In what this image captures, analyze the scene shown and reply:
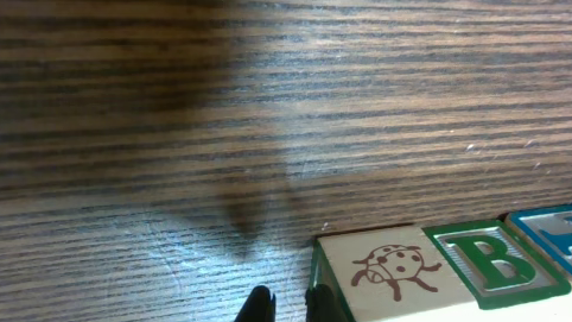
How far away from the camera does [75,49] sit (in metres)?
0.067

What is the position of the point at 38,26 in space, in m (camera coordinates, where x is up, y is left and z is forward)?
(0.022, 0.041, 0.064)

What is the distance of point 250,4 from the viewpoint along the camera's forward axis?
0.070 meters

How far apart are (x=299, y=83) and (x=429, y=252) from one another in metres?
0.057

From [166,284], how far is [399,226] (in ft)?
0.217

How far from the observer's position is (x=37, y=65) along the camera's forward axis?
0.067 meters

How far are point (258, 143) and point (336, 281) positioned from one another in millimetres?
38

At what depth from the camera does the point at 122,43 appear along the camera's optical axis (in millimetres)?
69

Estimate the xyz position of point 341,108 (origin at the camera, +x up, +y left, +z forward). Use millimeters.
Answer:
(12, -12, 86)

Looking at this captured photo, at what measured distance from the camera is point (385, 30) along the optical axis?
0.079 metres

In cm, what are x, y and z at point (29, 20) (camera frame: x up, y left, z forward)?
(2.3, 4.2, 6.3)

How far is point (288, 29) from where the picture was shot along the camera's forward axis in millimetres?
74

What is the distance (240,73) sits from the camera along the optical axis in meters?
0.077

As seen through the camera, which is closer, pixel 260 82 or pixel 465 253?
pixel 260 82

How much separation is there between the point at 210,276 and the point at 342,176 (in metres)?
0.044

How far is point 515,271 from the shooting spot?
0.100 m

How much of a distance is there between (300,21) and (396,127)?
35 millimetres

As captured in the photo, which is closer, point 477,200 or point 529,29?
point 529,29

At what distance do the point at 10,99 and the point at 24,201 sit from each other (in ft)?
0.075

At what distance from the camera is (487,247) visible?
107 millimetres

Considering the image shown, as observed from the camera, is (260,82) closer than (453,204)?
Yes
